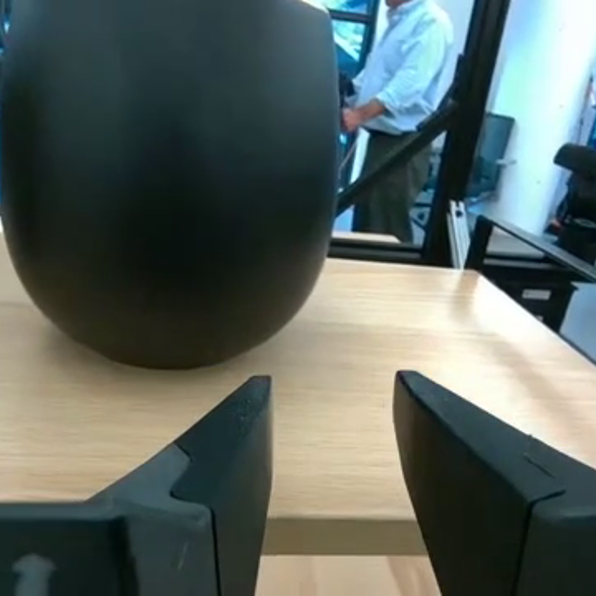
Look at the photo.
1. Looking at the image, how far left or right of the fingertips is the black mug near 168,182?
Roughly 0.04m left.
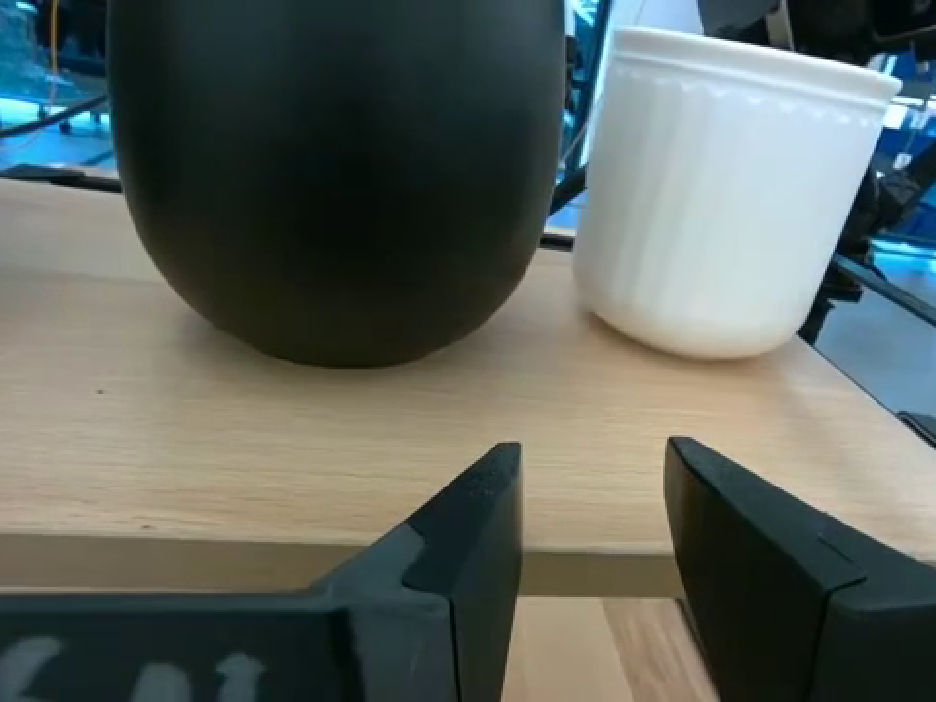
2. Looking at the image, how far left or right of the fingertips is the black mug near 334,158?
Roughly 0.05m left.
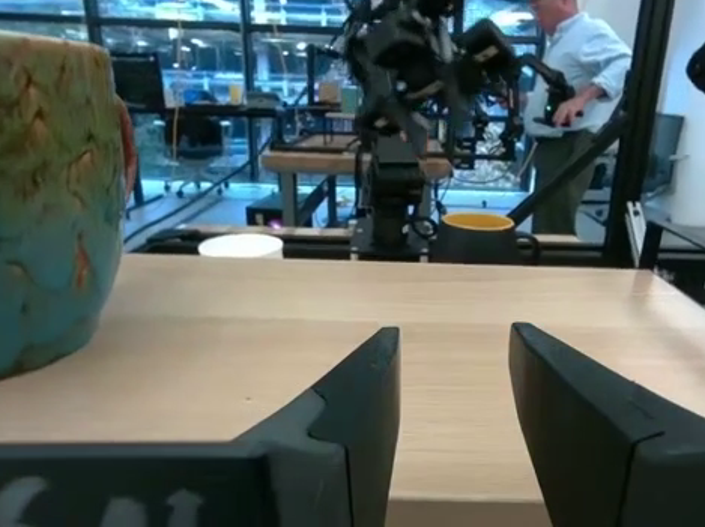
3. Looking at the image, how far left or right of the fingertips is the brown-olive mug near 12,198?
Roughly 0.13m left.
